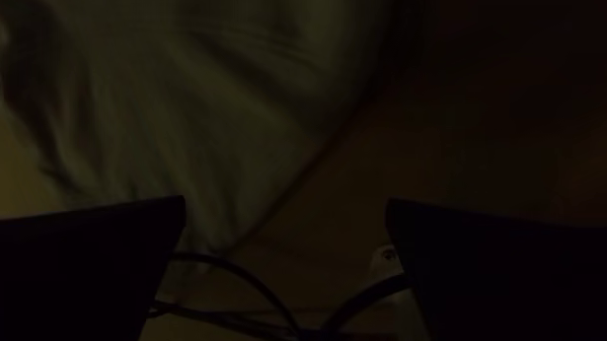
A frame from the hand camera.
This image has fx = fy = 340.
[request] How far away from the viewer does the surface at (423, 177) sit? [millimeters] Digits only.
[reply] 149
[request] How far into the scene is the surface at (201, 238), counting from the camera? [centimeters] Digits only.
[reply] 18.6
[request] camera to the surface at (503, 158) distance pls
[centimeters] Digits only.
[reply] 13.9
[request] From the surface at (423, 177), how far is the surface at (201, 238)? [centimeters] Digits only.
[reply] 12.4
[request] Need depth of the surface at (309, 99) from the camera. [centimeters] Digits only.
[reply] 12.9
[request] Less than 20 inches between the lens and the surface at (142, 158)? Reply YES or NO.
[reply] YES
